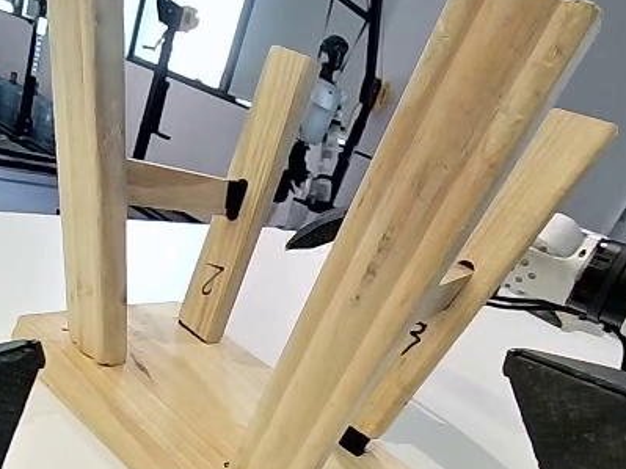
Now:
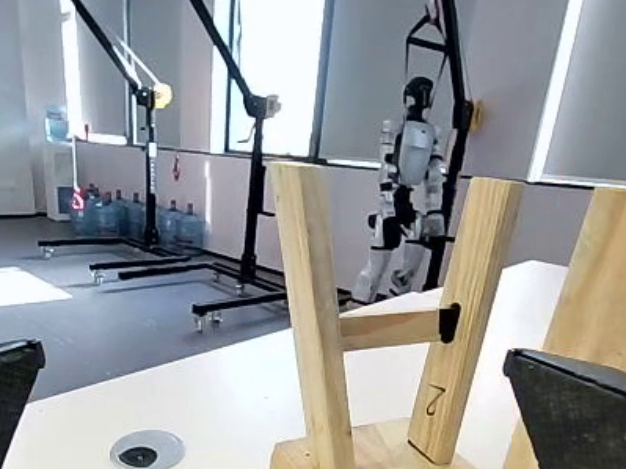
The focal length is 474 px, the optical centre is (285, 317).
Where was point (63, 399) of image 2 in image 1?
out of view
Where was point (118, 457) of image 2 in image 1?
out of view
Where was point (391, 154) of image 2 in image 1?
hidden
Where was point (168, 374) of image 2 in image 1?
out of view
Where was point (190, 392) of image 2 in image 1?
out of view
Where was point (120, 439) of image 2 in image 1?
out of view
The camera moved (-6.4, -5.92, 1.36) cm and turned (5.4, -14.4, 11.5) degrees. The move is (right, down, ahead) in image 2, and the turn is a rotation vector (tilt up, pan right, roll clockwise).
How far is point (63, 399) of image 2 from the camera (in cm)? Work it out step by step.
In image 1: out of view, so can't triangulate
Depth ≈ 44.2 cm
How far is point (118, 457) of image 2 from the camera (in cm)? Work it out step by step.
In image 1: out of view, so can't triangulate
Depth ≈ 37.2 cm
